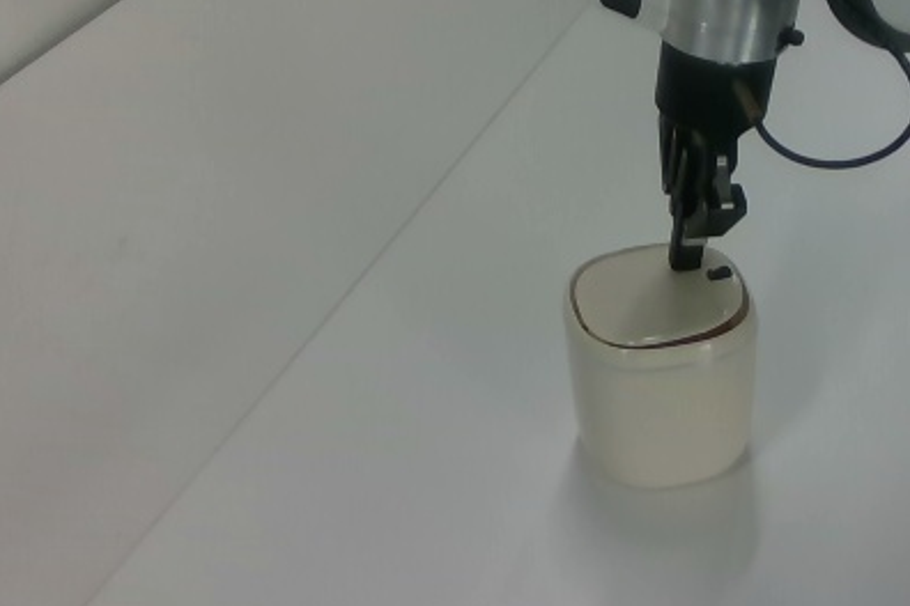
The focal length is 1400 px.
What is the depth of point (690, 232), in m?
0.935
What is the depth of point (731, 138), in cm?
89.0
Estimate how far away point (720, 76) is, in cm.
86.1
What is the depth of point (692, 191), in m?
0.943
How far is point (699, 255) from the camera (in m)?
0.975
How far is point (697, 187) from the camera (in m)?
0.924
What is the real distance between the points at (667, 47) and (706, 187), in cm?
9.8
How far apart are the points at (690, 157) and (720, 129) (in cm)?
3.8
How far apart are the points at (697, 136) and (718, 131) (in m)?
0.028
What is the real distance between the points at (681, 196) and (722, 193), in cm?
4.7
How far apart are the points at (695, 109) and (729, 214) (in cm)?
7.3
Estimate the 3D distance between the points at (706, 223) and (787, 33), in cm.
13.5
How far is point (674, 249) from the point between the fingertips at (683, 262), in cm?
2.0
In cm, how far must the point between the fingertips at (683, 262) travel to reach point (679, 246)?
2.2
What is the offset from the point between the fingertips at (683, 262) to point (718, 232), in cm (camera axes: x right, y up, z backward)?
1.9, 1.9, 5.5
